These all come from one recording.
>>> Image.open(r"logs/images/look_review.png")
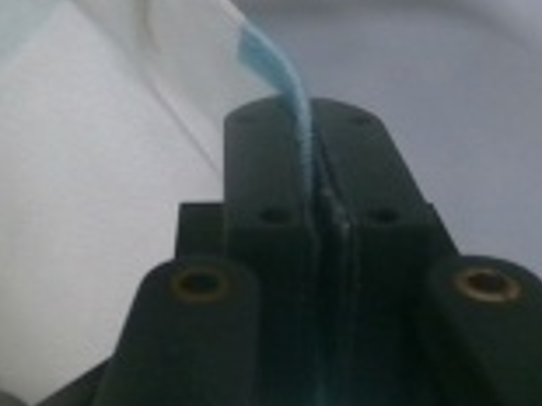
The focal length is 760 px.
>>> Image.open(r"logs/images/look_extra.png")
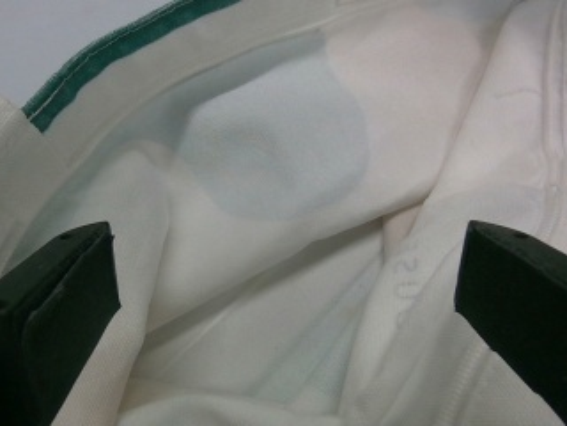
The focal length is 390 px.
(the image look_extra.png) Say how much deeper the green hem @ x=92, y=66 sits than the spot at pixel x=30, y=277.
The green hem @ x=92, y=66 sits 6.1 cm further back.
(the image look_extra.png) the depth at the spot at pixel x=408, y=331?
Roughly 13.4 cm.
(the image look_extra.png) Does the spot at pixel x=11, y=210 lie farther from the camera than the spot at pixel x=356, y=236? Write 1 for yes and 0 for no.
0
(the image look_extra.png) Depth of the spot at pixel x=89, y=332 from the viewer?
It's roughly 7.8 cm from the lens.
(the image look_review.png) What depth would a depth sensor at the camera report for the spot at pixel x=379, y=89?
The depth is 20.5 cm.
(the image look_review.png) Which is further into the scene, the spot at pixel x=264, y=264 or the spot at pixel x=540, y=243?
The spot at pixel x=540, y=243 is further away.
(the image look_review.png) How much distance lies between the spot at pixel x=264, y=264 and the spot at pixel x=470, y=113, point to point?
Straight line: 13.3 cm.
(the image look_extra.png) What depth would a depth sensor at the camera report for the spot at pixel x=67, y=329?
I'd estimate 6.9 cm.
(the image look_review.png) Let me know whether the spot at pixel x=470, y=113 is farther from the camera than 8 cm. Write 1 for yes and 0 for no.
1
